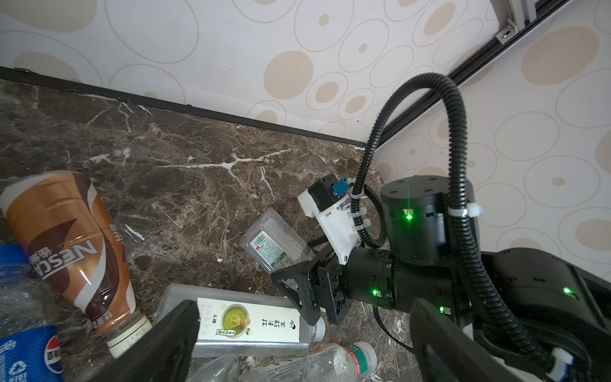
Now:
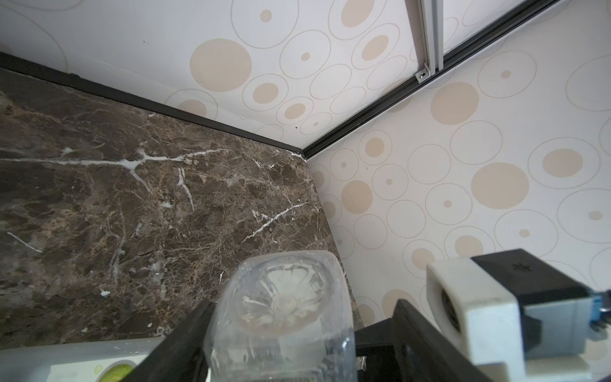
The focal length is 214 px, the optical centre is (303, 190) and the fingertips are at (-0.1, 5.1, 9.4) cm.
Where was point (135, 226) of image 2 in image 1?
[234, 212]
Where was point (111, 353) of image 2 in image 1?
[229, 298]
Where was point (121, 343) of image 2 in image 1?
[235, 293]
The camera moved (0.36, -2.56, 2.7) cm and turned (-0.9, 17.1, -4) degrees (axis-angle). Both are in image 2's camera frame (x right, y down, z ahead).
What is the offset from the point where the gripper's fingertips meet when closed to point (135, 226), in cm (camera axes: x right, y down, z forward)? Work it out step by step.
Same point in image 1: (234, 212)
Lens distortion: small
With the camera's turn undone = (234, 212) rotated by (0.9, -17.1, 4) degrees = (152, 204)
Parallax in y = 204 - 226 = -22 px
Pixels from centre = 204 - 190 = 14 px
Depth = (focal length × move down - pixels from centre × move ahead) / parallax = (214 × (-2.56) - 14 × 2.7) / (-22) = (-547.84 - 37.8) / (-22) = -585.64 / (-22) = 26.6 cm
Right of the camera ≈ -21.0 cm
Down from the camera ≈ 4.1 cm
From the fingertips = (right, down, depth) - fingertips = (-21.0, 4.1, 26.6) - (-0.1, 5.1, 9.4) = (-20.9, -1.0, 17.2) cm
Between the fingers? no
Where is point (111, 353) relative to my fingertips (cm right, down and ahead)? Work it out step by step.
Same point in image 1: (229, 298)
Lens distortion: small
With the camera's turn undone = (229, 298) rotated by (0.9, -17.1, 4) degrees = (138, 304)
Parallax in y = 304 - 353 = -49 px
Pixels from centre = 304 - 190 = 114 px
Depth = (focal length × move down - pixels from centre × move ahead) / parallax = (214 × (-2.56) - 114 × 2.7) / (-49) = (-547.84 - 307.8) / (-49) = -855.64 / (-49) = 17.5 cm
Right of the camera ≈ -15.8 cm
Down from the camera ≈ 12.5 cm
From the fingertips = (right, down, depth) - fingertips = (-15.8, 12.5, 17.5) - (-0.1, 5.1, 9.4) = (-15.7, 7.4, 8.1) cm
Between the fingers? no
